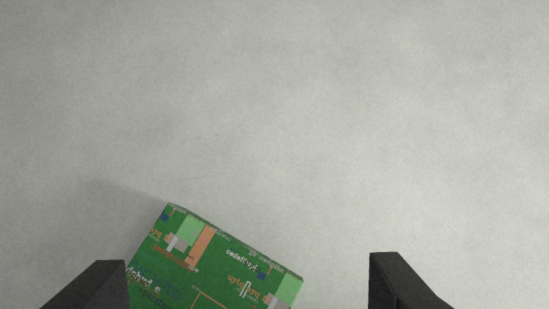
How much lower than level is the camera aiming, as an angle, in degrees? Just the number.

74

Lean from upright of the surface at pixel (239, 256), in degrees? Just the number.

90

